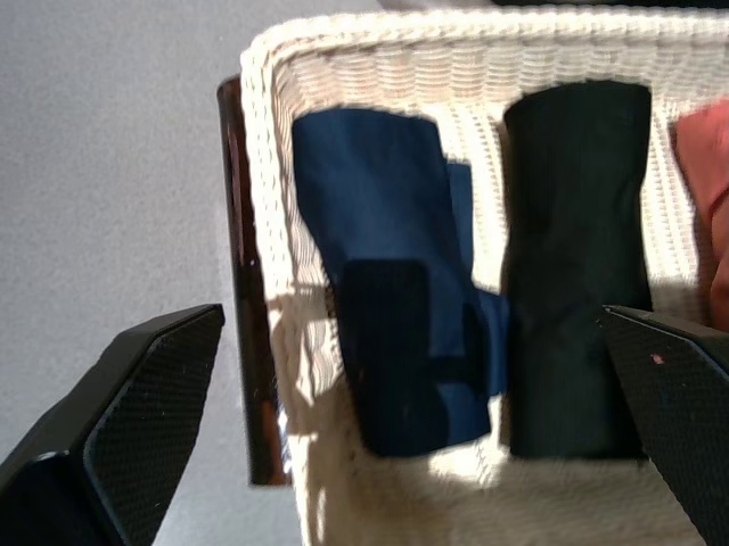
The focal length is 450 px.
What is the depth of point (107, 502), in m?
0.068
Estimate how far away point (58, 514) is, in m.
0.063
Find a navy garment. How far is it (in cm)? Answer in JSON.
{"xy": [387, 296], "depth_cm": 25.3}
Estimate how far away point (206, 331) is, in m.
0.102
